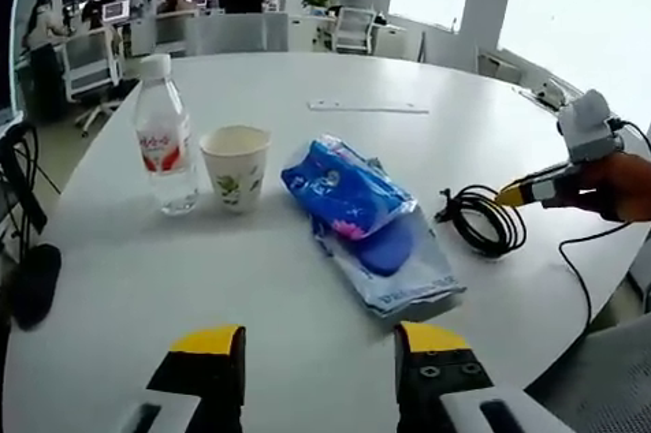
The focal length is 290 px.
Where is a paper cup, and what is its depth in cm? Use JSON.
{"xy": [227, 163], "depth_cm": 26.9}
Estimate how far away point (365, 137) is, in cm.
49.6
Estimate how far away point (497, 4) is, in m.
2.054
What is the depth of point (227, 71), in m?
0.762
